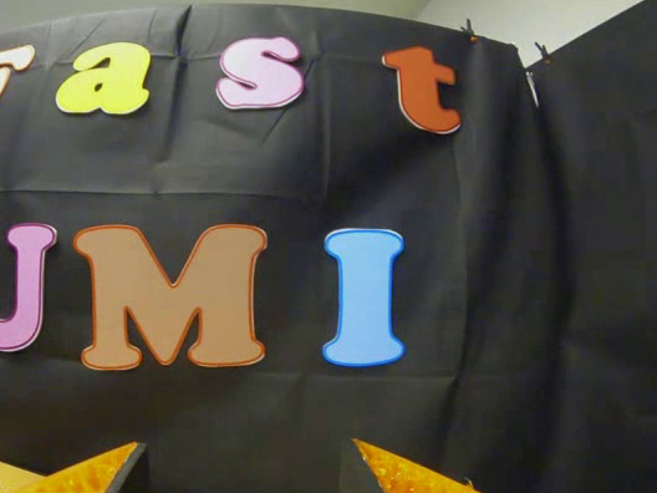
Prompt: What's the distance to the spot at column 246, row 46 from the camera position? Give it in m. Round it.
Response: 0.90 m

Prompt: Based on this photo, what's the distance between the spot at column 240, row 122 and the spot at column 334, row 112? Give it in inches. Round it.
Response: 8 in

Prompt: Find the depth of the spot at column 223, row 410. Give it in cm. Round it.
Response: 71 cm

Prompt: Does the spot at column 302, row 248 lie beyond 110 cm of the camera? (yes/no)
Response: No

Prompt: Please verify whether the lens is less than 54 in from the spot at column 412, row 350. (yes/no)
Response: Yes

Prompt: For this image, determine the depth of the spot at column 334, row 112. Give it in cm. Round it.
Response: 86 cm

